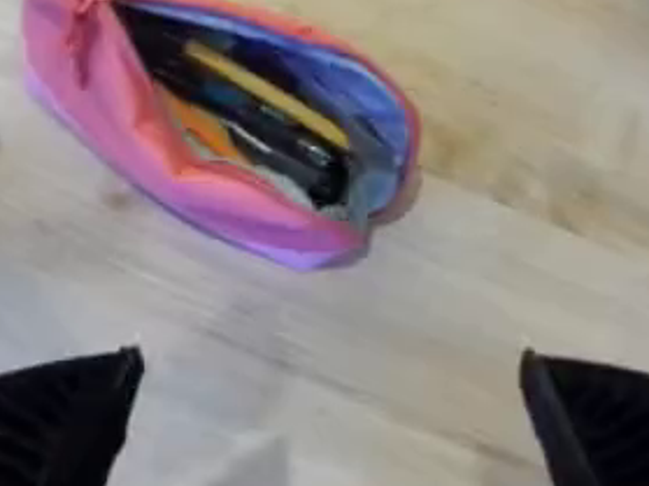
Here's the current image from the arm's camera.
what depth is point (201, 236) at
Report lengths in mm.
476 mm.
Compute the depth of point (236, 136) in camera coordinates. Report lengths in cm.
46.2 cm.
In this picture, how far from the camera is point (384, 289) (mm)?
473 mm.
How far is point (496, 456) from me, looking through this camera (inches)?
17.7 in.
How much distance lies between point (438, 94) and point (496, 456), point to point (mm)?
212 mm.
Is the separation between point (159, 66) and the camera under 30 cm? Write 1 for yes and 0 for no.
0
